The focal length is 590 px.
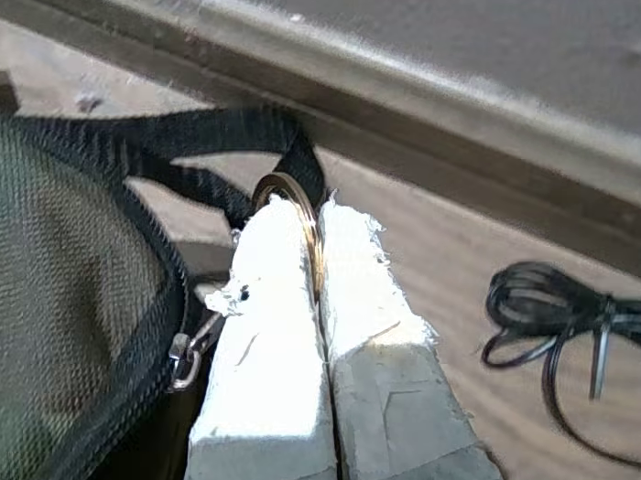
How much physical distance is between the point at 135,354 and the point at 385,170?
8.78 inches

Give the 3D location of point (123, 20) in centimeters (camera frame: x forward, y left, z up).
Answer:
(29.9, 10.4, 11.5)

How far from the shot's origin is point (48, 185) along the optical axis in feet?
0.415

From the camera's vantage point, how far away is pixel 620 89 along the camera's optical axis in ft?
0.717

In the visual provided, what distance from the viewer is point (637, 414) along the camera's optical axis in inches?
11.39

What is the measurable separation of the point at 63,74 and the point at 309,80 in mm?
159

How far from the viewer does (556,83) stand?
0.230 m

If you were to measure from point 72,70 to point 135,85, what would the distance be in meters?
0.042

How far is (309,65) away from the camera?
0.275 meters

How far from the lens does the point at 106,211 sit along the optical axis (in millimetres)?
128

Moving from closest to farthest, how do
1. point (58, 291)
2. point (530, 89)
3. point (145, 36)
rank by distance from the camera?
1. point (58, 291)
2. point (530, 89)
3. point (145, 36)

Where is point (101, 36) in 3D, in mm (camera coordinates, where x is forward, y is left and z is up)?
(319, 123, 115)

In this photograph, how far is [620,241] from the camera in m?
0.290

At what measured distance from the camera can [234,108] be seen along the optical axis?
0.315m

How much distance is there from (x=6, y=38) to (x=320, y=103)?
0.210m

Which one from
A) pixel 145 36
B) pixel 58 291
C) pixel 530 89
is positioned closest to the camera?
pixel 58 291

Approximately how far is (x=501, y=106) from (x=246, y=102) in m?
0.132

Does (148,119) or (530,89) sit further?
(148,119)

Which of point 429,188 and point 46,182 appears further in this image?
point 429,188

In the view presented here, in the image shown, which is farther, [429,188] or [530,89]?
[429,188]

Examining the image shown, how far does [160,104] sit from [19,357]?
23.9 centimetres

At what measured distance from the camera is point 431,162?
300 mm

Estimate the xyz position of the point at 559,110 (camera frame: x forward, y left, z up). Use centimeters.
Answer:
(24.0, -9.3, 5.1)
